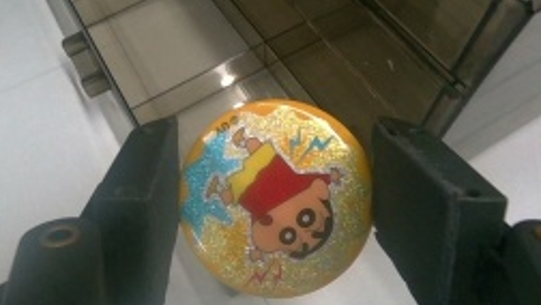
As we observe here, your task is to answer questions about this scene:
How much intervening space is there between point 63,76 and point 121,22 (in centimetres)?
4.1

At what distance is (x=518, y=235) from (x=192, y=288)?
12.4 cm

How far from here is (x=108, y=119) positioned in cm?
20.0

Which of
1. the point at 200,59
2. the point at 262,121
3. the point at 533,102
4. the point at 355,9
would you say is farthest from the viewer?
the point at 200,59

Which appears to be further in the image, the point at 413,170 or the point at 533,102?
the point at 533,102

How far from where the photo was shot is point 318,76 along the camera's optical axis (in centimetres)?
21.2

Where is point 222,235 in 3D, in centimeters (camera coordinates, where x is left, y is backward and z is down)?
(0.9, -8.6, 1.5)

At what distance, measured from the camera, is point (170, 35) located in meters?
0.224

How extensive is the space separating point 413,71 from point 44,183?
0.481 feet

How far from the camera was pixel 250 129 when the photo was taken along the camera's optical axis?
0.088 meters

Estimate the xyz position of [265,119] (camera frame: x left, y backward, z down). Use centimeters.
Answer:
(0.1, -8.9, -0.6)

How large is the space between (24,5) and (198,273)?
171 mm

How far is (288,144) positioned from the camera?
3.47 inches

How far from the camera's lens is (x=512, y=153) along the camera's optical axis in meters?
0.198

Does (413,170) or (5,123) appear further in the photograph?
(5,123)

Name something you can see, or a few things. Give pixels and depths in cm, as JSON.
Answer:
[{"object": "glittery orange cartoon badge", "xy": [275, 196], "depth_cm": 8.7}]

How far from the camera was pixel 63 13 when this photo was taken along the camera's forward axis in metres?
0.230

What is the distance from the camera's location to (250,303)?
0.166 m
